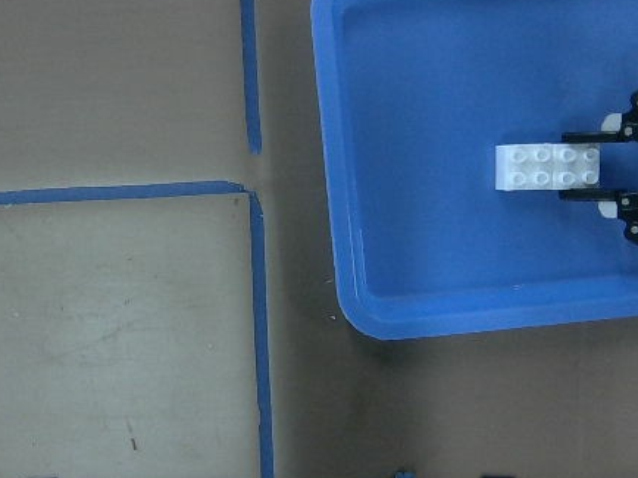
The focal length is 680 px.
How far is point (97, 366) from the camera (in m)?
0.53
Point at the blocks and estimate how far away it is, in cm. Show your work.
Position in the image: (546, 165)
Edge pixels: (496, 166), (599, 166)
Size in pixels = 599 - 496 = 103 px
Physical size ≈ 7.0 cm
Depth = focal length × physical size / size in pixels = 680 × 7.0 / 103 = 46.2 cm
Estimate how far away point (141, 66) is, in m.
0.51
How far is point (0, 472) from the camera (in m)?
0.54
